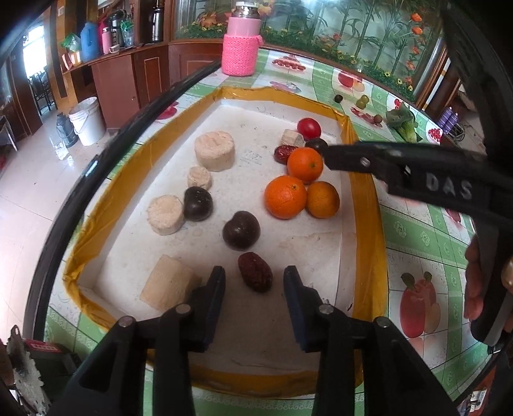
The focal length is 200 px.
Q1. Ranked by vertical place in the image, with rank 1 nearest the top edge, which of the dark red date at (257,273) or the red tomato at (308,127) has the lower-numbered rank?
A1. the red tomato

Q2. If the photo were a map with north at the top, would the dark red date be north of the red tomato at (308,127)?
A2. no

